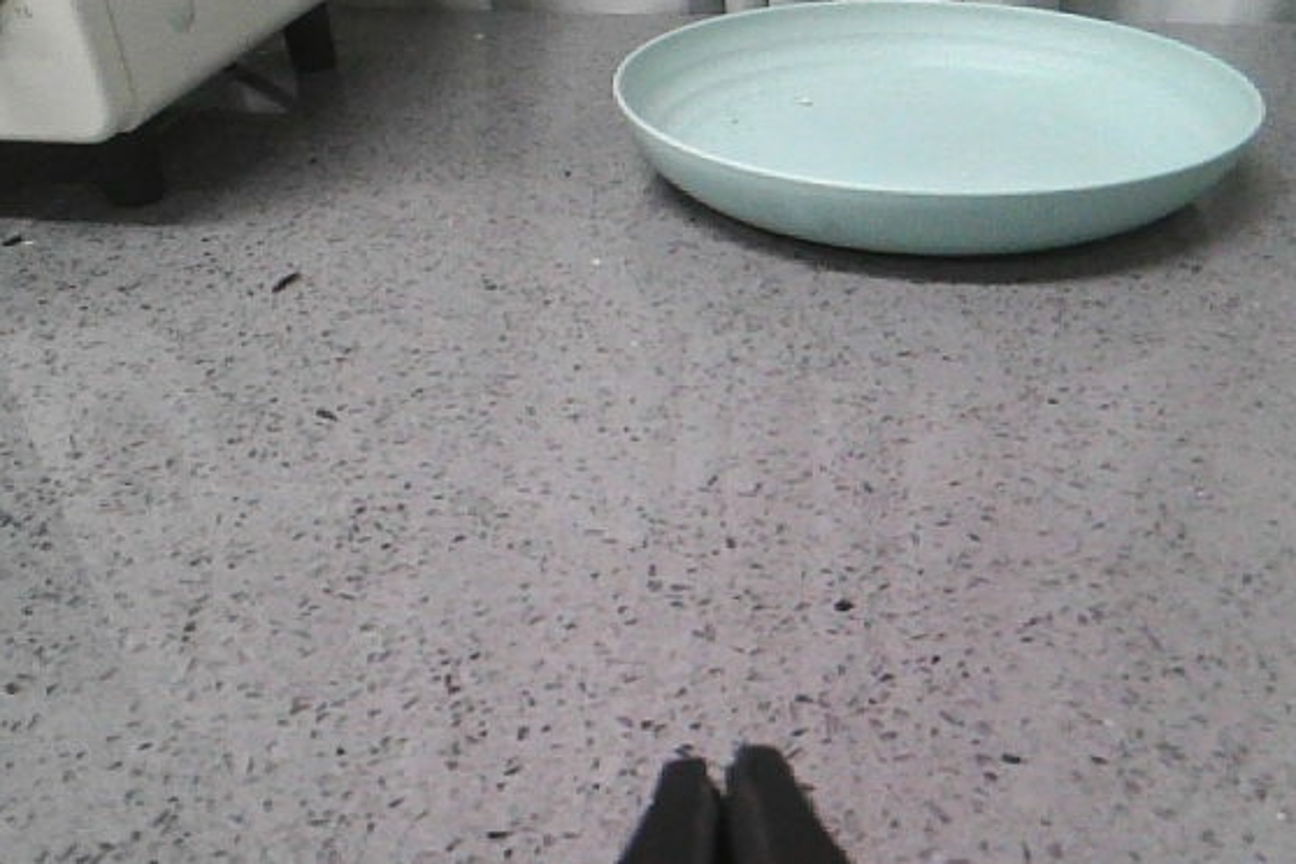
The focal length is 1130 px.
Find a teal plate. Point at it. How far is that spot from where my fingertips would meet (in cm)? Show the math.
Where the fingertips would meet: at (735, 837), depth ≈ 11.7 cm
Teal plate: at (876, 124), depth ≈ 40.4 cm
Forward = object depth - fingertip depth = 40.4 - 11.7 = 28.7 cm
Right of the fingertips ≈ 5.1 cm
Down from the fingertips ≈ -17.5 cm
Straight-line distance = √(forward² + right² + down²) = √(28.7² + 5.1² + (-17.5)²) = 34.0 cm
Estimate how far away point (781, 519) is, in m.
0.227
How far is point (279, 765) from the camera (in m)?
0.177
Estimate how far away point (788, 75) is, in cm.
43.3
